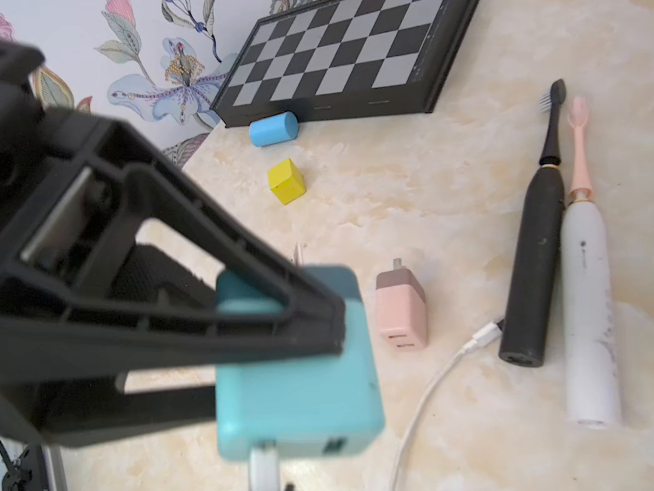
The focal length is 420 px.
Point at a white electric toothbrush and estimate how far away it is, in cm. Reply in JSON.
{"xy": [593, 385], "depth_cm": 22.8}
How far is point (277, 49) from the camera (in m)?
0.559
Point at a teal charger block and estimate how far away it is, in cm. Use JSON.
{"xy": [302, 403], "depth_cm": 9.7}
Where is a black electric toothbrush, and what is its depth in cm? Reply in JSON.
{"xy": [531, 289], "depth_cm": 26.8}
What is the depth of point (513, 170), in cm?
33.2
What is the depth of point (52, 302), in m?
0.084
